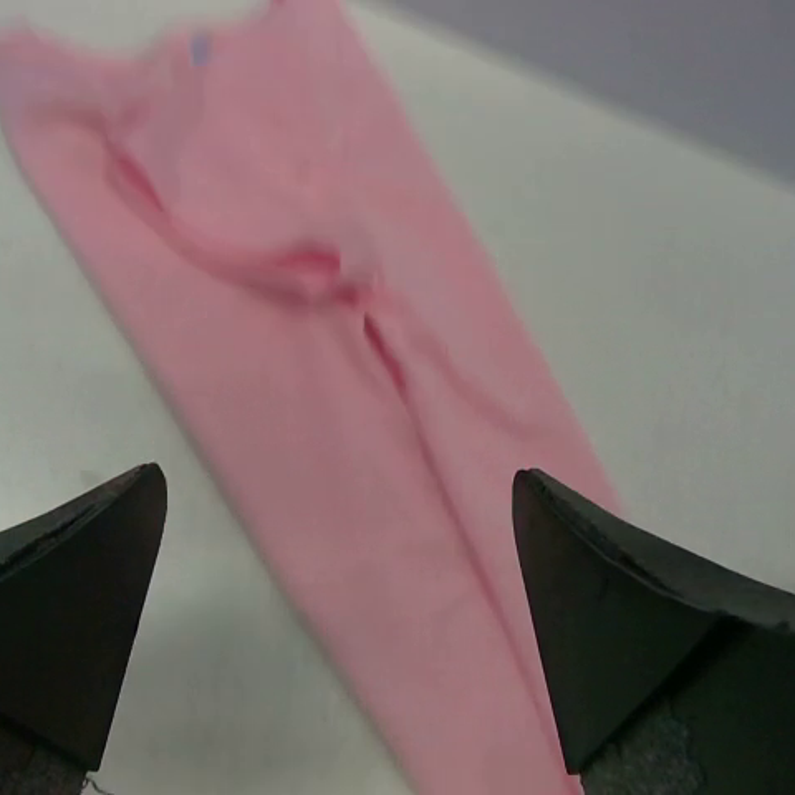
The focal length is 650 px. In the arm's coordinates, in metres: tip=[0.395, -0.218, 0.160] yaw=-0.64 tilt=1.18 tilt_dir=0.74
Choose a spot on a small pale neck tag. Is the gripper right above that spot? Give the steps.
Small pale neck tag: pixel (197, 50)
Going straight down, the gripper lands at: (206, 524)
Gap right in the image ≈ -0.023 m
Gap up in the image ≈ 0.245 m
Image right, in the arm's axes = (cos(yaw), sin(yaw)) = (cos(-0.64), sin(-0.64)) = (0.802, -0.597)
Image up, in the arm's axes = (-sin(yaw), cos(yaw)) = (0.597, 0.802)
Move = gap right × image right + gap up × image up = -0.023 × (0.802, -0.597) + 0.245 × (0.597, 0.802) = (0.128, 0.210) m
Target = tip + move = (0.395, -0.218) + (0.128, 0.210) = (0.523, -0.008) m
Length of the move = √(0.128² + 0.210²) = 0.246 m
Lined up (within 0.02 m)? 0.246 ≥ 0.02, so no
